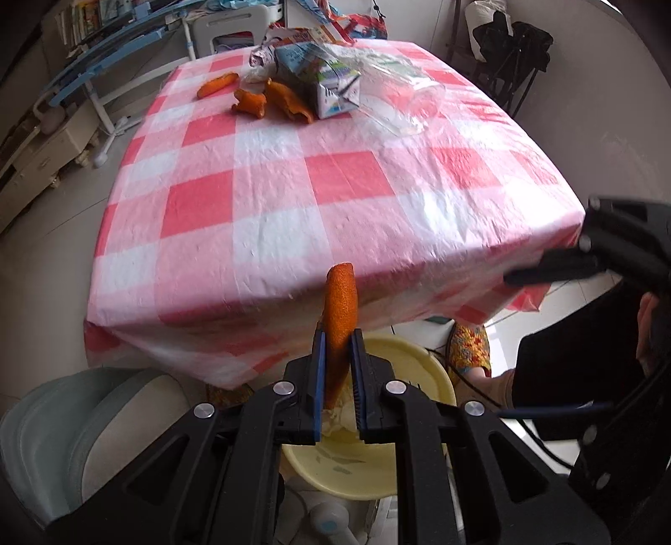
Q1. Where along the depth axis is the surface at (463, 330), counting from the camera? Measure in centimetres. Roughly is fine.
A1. Approx. 51 cm

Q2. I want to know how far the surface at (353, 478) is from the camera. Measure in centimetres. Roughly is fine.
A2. Approx. 27 cm

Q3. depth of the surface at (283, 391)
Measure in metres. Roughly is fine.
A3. Approx. 0.07 m

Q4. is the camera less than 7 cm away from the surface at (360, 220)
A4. No

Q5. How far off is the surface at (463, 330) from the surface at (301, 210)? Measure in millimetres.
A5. Approx. 496 mm

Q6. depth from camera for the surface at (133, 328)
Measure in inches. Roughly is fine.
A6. Approx. 5 in

